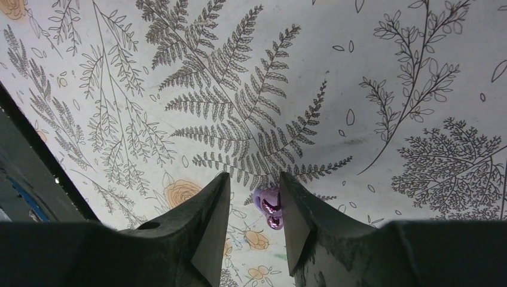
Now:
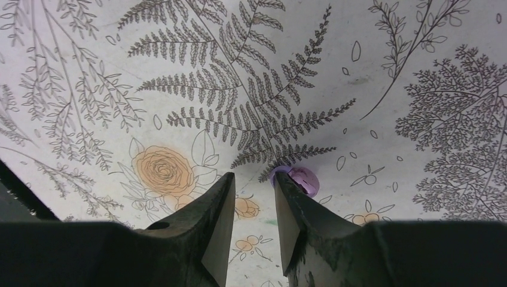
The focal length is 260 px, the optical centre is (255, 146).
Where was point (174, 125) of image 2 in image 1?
[198, 165]
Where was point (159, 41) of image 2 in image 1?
[188, 100]
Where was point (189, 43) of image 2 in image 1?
[211, 103]
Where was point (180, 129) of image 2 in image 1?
[203, 169]
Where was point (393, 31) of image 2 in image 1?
[382, 103]
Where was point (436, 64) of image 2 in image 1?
[426, 132]
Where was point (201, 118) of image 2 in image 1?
[220, 161]
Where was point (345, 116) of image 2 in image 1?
[344, 171]
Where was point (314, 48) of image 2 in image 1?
[313, 112]
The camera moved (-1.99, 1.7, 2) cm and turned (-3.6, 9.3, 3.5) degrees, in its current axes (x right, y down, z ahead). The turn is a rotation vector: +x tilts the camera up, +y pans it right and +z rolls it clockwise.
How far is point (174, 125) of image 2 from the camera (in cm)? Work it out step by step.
Match in image 1: (198, 165)
Lens distortion: small
With the camera's turn undone = (198, 165) rotated by (3.6, -9.3, -3.5) degrees = (153, 154)
Shift in y = 154 - 125 = 29 px
Pixels from centre = 154 - 146 = 8 px
Depth = (focal length * move down - pixels from centre * move ahead) / shift = (260 * 1.7 - 8 * 2) / 29 = (442 - 16) / 29 = 426 / 29 = 14.7 cm
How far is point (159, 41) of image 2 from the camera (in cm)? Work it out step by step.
Match in image 1: (188, 100)
Lens distortion: small
With the camera's turn undone = (188, 100) rotated by (3.6, -9.3, -3.5) degrees = (136, 86)
Shift in y = 86 - 41 = 45 px
Pixels from centre = 86 - 146 = -60 px
Depth = (focal length * move down - pixels from centre * move ahead) / shift = (260 * 1.7 - (-60) * 2) / 45 = (442 - (-120)) / 45 = 562 / 45 = 12.5 cm
